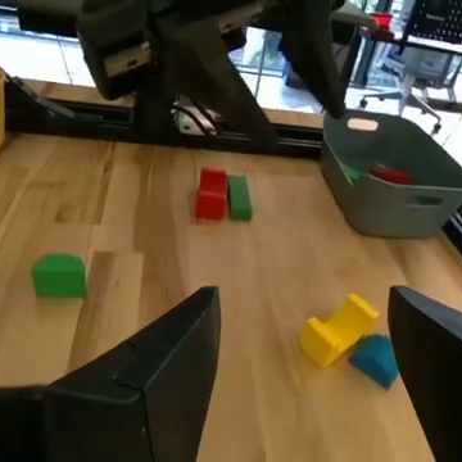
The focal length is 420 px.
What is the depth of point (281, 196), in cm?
52.0
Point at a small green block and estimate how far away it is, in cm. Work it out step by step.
Pixel: (58, 271)
Edge pixels: (32, 275), (85, 275)
Apparent size = 85 - 32 = 53 px
Real size ~ 3.8 cm
Depth = focal length * real size / apparent size = 420 * 3.8 / 53 = 30.1 cm
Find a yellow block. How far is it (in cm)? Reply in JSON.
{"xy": [329, 339], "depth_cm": 31.5}
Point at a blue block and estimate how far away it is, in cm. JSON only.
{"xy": [371, 359], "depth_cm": 32.4}
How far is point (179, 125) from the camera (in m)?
0.567
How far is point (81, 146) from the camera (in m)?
0.523
